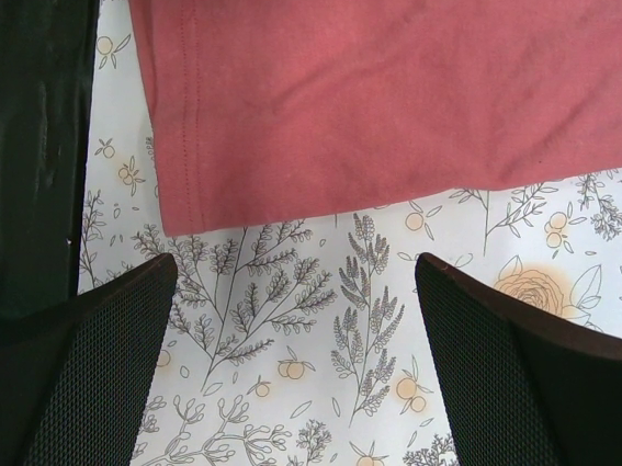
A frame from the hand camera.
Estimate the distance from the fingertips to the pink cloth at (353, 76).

11.1 cm.

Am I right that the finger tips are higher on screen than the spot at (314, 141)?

No.

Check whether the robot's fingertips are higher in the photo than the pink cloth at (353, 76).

No.

